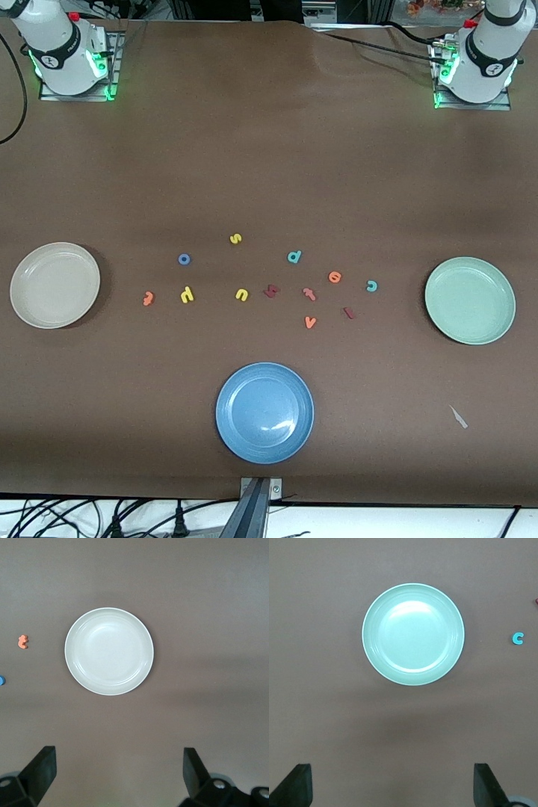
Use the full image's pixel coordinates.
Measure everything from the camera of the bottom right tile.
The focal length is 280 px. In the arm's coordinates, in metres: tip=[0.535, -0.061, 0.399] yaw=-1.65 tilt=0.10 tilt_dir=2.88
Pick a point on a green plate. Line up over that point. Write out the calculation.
Green plate: at (413, 633)
Going straight down, the gripper lands at: (409, 659)
Gap right in the image ≈ 0.011 m
Gap up in the image ≈ 0.053 m
Image right, in the arm's axes = (cos(yaw), sin(yaw)) = (cos(-1.65), sin(-1.65)) = (-0.079, -0.997)
Image up, in the arm's axes = (-sin(yaw), cos(yaw)) = (0.997, -0.079)
Move = gap right · image right + gap up · image up = 0.011 · (-0.079, -0.997) + 0.053 · (0.997, -0.079) = (0.052, -0.015) m
Target = tip + move = (0.535, -0.061) + (0.052, -0.015) = (0.587, -0.076) m
Length of the move = √(0.052² + (-0.015)²) = 0.054 m
Already lined up (within 0.02 m)? 0.054 ≥ 0.02, so no
